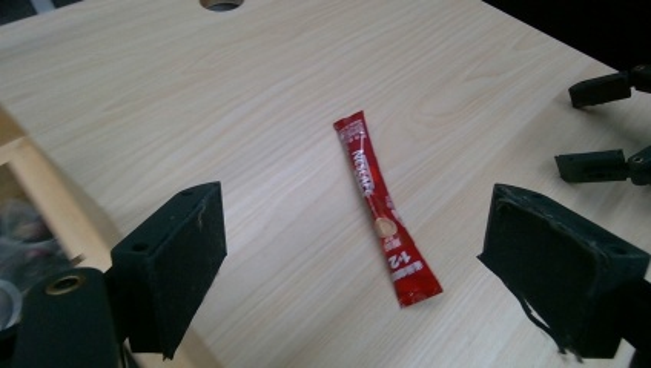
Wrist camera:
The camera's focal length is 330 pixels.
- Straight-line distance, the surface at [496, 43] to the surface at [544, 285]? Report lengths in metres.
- 0.366 m
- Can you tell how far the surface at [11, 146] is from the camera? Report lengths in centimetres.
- 16.1 cm
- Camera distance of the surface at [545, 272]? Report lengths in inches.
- 2.9 in
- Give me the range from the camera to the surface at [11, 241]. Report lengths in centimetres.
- 14.4 cm
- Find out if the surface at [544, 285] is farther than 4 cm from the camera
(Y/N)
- Y
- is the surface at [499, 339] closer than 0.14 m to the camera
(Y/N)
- N
